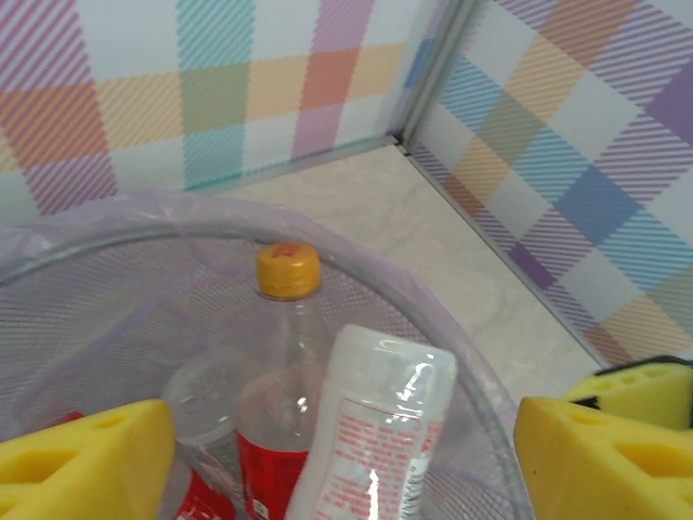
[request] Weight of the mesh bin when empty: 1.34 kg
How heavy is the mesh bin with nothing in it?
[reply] The empty mesh bin weighs 1.34 kg.
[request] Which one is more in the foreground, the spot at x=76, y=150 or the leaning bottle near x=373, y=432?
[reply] The leaning bottle near x=373, y=432, it seems.
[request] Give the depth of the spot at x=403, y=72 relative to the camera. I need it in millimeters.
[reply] Around 696 millimetres.
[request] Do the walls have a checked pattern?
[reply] Yes, they do.
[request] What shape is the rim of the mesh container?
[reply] The rim is curved, like part of a circle.
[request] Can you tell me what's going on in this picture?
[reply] Several bottles sit in a mesh bin lined with a thin translucent bag, in a corner with colourful plaid walls, with yellow gripper fingers at the edges of the view.
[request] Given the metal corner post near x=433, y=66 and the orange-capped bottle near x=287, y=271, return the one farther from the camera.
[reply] the metal corner post
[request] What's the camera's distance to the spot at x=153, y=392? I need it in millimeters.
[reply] Roughly 252 millimetres.
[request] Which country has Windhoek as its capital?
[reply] Namibia
